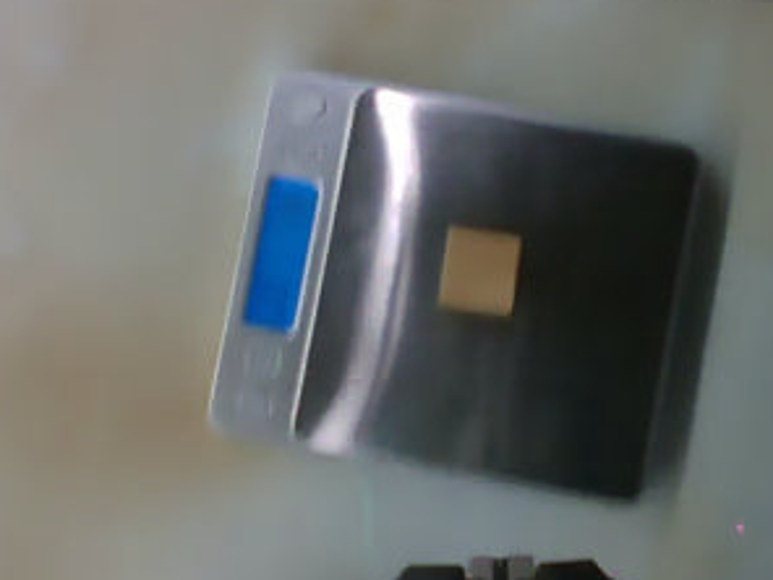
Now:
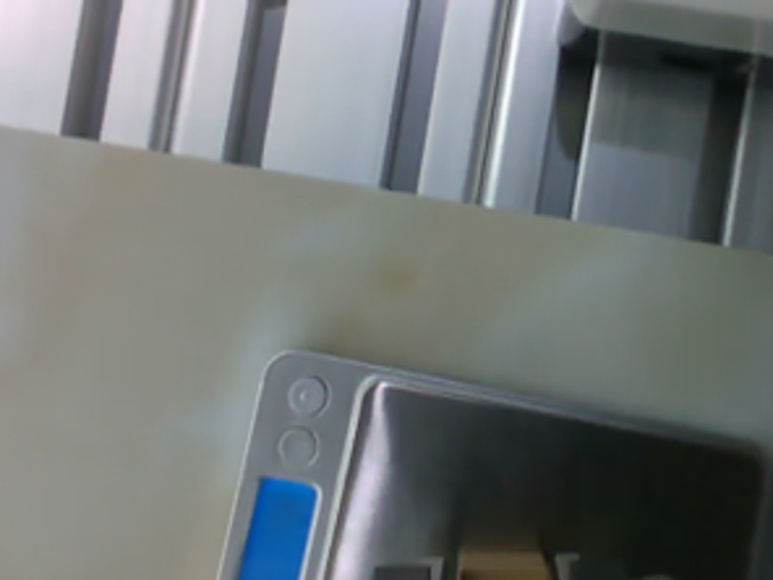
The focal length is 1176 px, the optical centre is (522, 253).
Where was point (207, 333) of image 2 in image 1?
[220, 60]
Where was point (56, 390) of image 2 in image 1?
[92, 110]
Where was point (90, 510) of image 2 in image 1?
[125, 212]
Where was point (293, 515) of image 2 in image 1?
[299, 209]
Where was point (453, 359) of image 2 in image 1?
[432, 81]
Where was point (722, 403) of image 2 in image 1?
[663, 117]
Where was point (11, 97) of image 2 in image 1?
out of view
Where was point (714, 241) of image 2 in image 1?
out of view
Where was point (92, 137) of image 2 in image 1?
out of view
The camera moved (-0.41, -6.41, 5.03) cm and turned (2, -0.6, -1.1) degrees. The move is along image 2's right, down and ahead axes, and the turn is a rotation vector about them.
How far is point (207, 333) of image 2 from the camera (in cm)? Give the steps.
In image 1: (220, 60)
Lens distortion: small
Corrected for the turn = (220, 60) rotated by (-2, 0.6, 1.1) degrees = (238, 97)
Parallax in y = 97 - 333 = -236 px
Pixels from centre = 97 - 253 = -156 px
Depth = (focal length * move down - pixels from centre * move ahead) / parallax = (1176 * (-6.41) - (-156) * 5.03) / (-236) = (-7538.16 - (-784.68)) / (-236) = -6753.48 / (-236) = 28.6 cm
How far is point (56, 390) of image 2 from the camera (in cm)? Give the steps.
In image 1: (92, 110)
Lens distortion: small
Corrected for the turn = (92, 110) rotated by (-2, 0.6, 1.1) degrees = (110, 144)
Parallax in y = 144 - 390 = -246 px
Pixels from centre = 144 - 253 = -109 px
Depth = (focal length * move down - pixels from centre * move ahead) / parallax = (1176 * (-6.41) - (-109) * 5.03) / (-246) = (-7538.16 - (-548.27)) / (-246) = -6989.89 / (-246) = 28.4 cm
